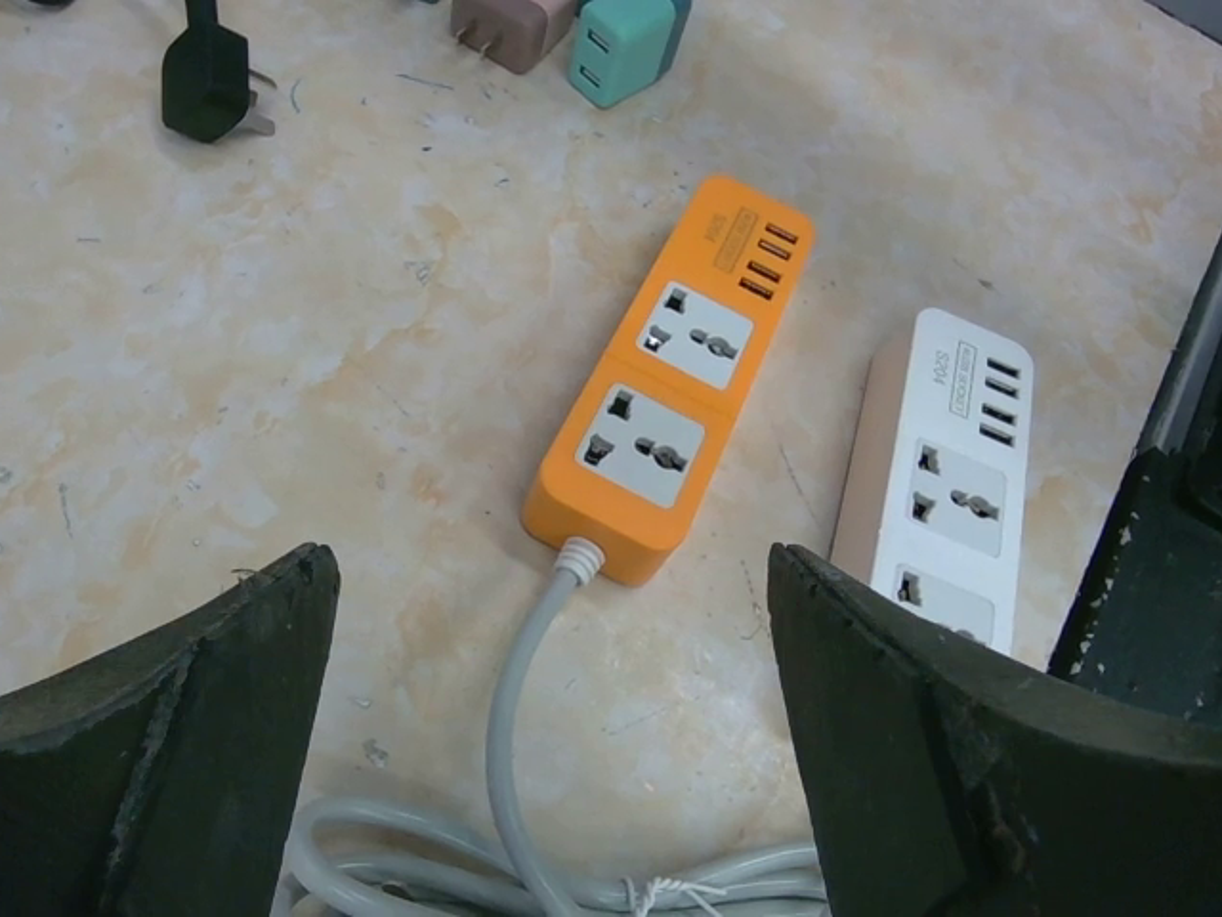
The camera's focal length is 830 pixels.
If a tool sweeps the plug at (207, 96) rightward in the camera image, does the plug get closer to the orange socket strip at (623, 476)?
Yes
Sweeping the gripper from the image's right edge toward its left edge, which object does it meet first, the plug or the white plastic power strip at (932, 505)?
The white plastic power strip
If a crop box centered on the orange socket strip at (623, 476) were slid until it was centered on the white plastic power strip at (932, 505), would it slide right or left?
Right
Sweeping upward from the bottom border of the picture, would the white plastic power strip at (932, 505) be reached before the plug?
Yes
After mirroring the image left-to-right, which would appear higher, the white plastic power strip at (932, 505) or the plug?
The plug
